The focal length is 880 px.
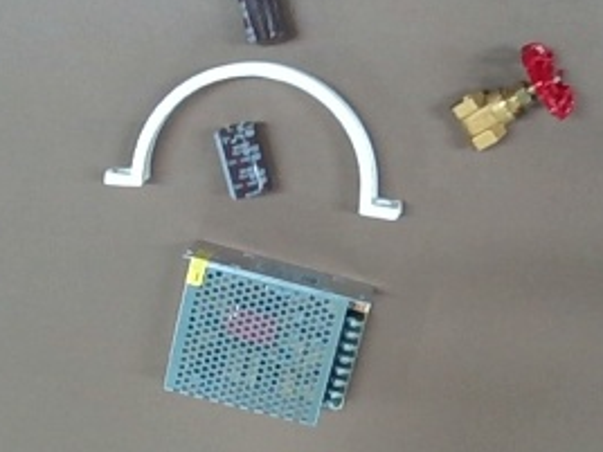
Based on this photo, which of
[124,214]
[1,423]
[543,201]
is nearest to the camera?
[543,201]

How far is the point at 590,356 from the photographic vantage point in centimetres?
61.1

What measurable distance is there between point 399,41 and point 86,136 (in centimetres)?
22.4

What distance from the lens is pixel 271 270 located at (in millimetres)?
600

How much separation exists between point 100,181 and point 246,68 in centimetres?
13.7

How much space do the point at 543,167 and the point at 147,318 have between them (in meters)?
0.301

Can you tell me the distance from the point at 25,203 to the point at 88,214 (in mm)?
45

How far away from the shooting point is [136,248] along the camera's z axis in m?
0.630

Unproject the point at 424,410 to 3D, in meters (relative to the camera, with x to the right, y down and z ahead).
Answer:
(0.090, 0.135, 0.636)

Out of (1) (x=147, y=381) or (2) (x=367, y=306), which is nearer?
(2) (x=367, y=306)

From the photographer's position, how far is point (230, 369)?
61.0 centimetres

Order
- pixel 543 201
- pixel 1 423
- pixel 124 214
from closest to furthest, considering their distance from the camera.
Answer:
pixel 543 201 < pixel 124 214 < pixel 1 423

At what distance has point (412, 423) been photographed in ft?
2.098

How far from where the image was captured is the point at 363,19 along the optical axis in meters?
0.572

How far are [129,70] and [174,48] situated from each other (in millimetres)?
35

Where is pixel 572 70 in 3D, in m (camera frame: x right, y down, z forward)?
(0.180, -0.103, 0.563)

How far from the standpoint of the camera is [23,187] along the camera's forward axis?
0.628 m

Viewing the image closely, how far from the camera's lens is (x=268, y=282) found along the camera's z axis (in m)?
0.587

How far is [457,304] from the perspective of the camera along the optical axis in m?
0.613

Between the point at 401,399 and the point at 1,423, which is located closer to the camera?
the point at 401,399

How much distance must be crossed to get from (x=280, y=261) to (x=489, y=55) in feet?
0.663

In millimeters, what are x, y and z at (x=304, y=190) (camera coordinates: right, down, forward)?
(3, -25, 606)
